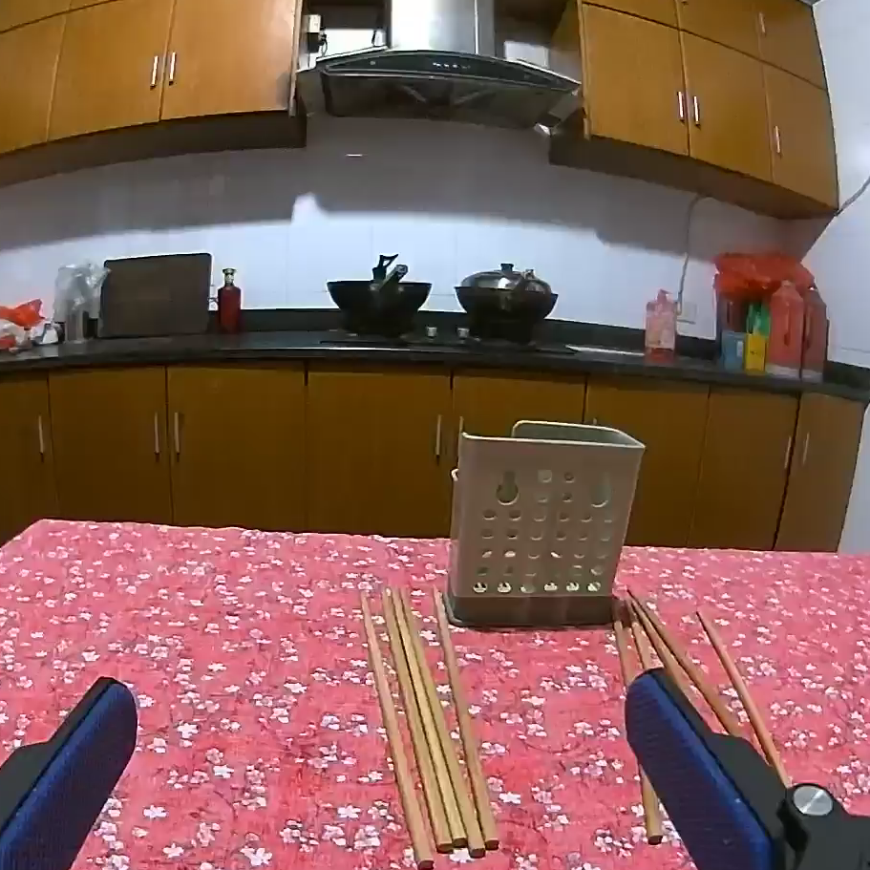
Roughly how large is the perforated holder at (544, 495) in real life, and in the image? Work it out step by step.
Real size: about 15.5 cm
Edges: (541, 626), (549, 422)
Apparent size = sqrt((549 - 541)^2 + (626 - 422)^2) = 204 px
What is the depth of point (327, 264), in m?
1.91
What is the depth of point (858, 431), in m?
1.57
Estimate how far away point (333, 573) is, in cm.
50.3
